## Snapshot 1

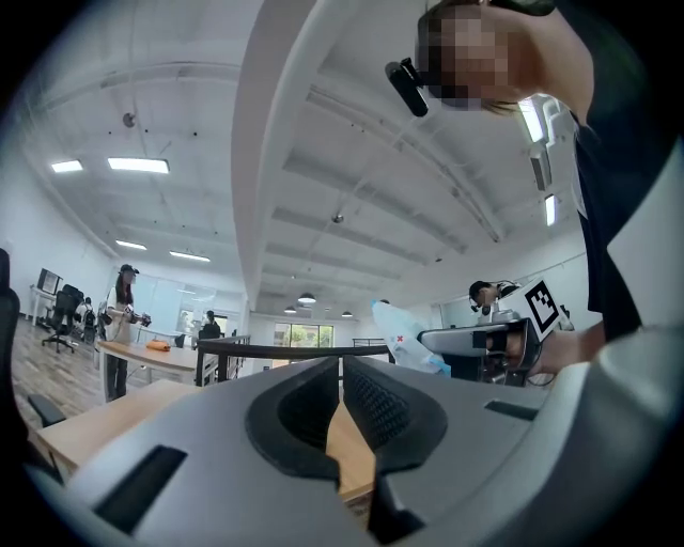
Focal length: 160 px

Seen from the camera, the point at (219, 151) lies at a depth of 1.9 m.
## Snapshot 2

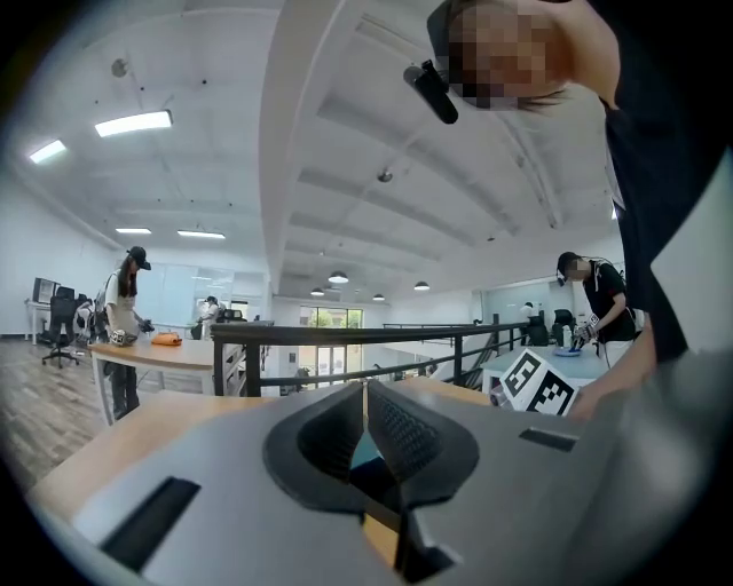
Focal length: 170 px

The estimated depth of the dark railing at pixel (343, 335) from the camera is 0.9 m.
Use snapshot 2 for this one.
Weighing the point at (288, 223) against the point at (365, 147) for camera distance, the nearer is the point at (365, 147).
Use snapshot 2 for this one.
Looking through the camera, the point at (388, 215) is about 4.1 m away.
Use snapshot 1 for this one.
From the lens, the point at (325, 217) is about 3.7 m away.
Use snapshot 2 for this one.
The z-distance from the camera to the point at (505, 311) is 5.3 m.
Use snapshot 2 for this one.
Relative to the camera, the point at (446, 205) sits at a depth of 3.6 m.
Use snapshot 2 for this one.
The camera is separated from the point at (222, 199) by 3.1 m.
